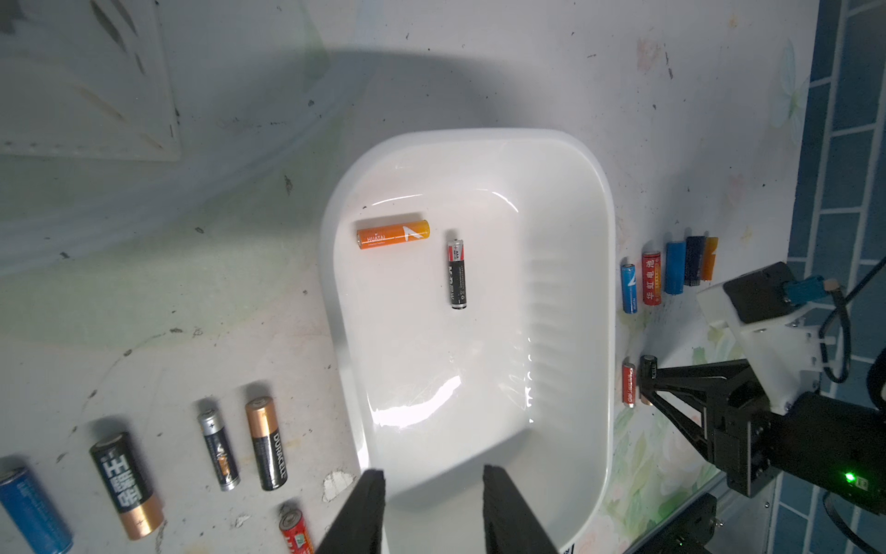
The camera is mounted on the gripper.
distance camera to the white storage box at pixel (455,383): 0.222 m.
TCP lateral offset to the white storage box at pixel (455,383): Right by 0.015 m.
